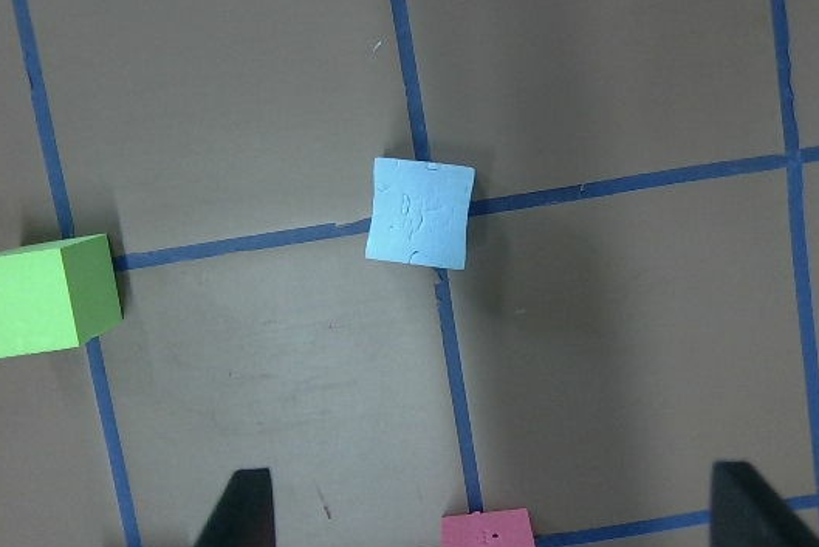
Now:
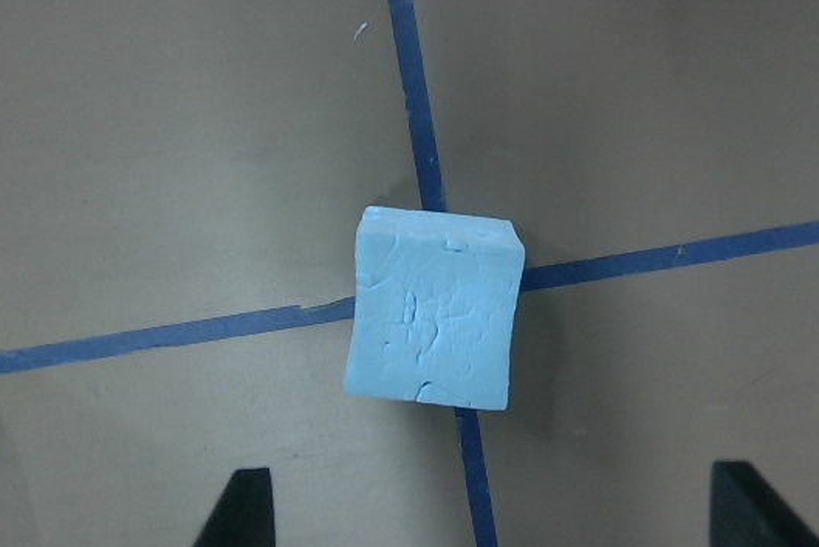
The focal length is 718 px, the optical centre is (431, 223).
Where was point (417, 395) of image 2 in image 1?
[410, 259]
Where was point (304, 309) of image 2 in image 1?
[338, 225]
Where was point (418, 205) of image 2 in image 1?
[412, 156]
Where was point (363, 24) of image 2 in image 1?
[378, 42]
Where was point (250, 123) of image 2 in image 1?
[306, 103]
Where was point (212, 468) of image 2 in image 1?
[274, 335]
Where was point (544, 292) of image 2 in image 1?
[494, 215]
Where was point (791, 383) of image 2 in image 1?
[660, 278]
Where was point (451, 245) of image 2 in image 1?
[431, 167]
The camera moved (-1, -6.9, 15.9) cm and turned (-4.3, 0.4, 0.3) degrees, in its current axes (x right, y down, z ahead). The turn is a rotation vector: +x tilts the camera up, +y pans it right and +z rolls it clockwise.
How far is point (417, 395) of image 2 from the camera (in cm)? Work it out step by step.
Match in image 1: (410, 259)
Lens distortion: small
With the camera's turn undone = (410, 259) rotated by (4.3, -0.4, -0.3) degrees = (405, 205)
Disparity in y = 205 - 395 = -190 px
Pixels from centre = 205 - 223 = -18 px
Depth = (focal length * move down - pixels from centre * move ahead) / disparity = (718 * (-6.9) - (-18) * 15.9) / (-190) = (-4954.2 - (-286.2)) / (-190) = -4668 / (-190) = 24.6 cm
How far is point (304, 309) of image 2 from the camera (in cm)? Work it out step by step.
Match in image 1: (338, 225)
Lens distortion: small
With the camera's turn undone = (338, 225) rotated by (4.3, -0.4, -0.3) degrees = (333, 172)
Disparity in y = 172 - 309 = -137 px
Pixels from centre = 172 - 223 = -51 px
Depth = (focal length * move down - pixels from centre * move ahead) / disparity = (718 * (-6.9) - (-51) * 15.9) / (-137) = (-4954.2 - (-810.9)) / (-137) = -4143.3 / (-137) = 30.2 cm
